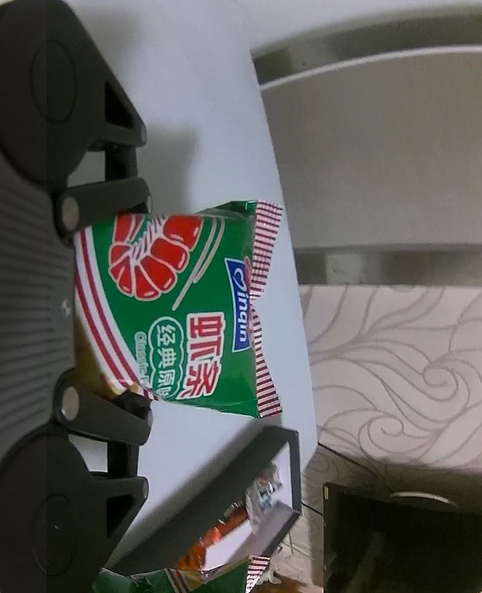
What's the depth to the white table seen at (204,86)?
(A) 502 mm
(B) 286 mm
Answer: B
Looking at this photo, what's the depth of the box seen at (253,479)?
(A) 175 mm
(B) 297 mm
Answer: B
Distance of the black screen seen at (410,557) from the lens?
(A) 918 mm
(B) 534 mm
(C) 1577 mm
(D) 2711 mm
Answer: B
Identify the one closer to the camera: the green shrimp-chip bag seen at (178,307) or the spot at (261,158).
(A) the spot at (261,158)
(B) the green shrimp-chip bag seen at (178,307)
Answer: B
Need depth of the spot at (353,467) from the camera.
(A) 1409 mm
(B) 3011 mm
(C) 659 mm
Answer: C
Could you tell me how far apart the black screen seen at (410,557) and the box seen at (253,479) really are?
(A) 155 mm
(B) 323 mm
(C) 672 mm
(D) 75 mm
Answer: C
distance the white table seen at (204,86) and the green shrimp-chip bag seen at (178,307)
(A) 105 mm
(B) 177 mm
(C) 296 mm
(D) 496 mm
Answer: C
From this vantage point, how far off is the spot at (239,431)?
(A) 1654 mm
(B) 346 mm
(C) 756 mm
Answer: B
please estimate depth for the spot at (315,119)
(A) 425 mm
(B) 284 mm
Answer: A
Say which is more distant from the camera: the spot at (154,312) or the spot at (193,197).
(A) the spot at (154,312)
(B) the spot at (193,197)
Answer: B
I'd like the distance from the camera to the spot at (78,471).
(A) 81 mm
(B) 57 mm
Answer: B
